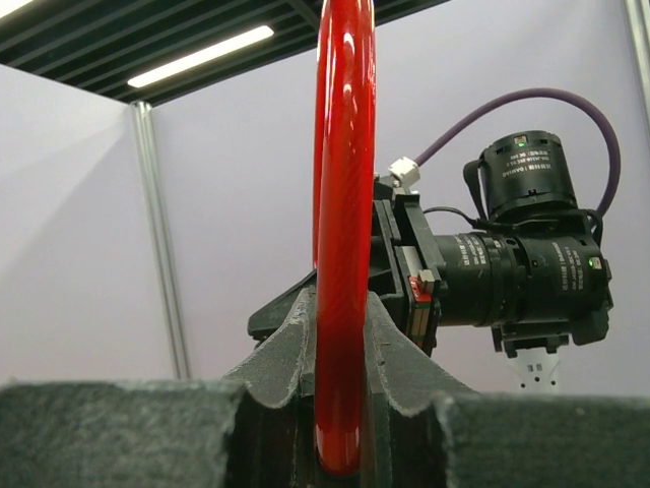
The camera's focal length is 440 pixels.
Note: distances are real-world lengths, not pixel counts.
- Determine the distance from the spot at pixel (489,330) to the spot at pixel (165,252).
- 740 millimeters
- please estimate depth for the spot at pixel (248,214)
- 981 millimeters
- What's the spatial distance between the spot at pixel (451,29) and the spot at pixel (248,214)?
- 550 millimeters
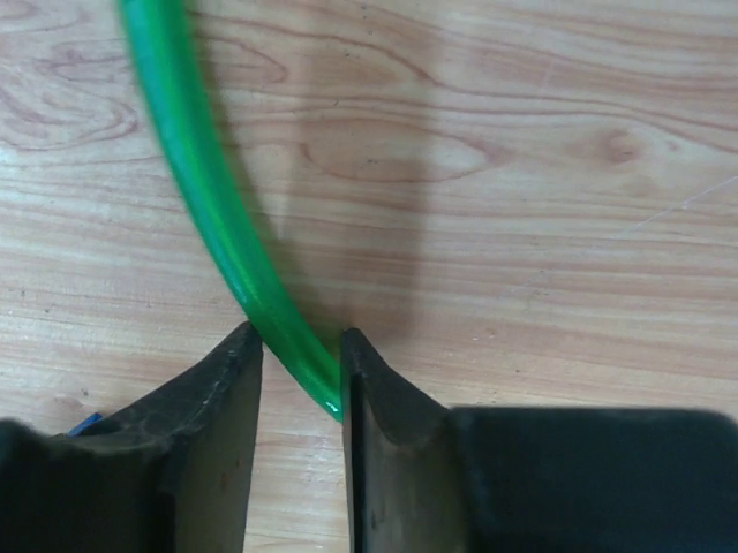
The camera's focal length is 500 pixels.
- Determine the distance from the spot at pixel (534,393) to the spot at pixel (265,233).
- 102 millimeters
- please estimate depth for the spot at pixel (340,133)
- 117 millimeters
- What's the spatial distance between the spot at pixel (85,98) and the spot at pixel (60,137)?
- 13 millimeters
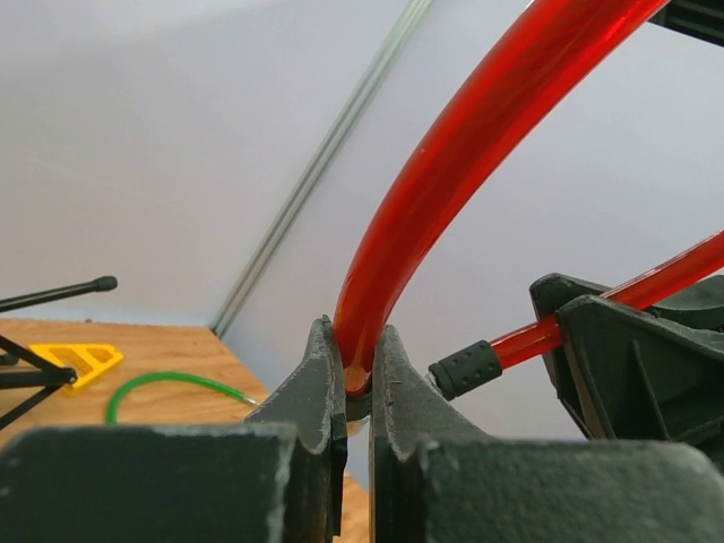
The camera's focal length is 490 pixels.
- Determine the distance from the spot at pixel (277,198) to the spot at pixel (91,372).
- 497 millimeters
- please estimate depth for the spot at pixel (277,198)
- 1029 millimeters
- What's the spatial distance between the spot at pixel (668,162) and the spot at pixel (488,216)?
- 289 millimeters
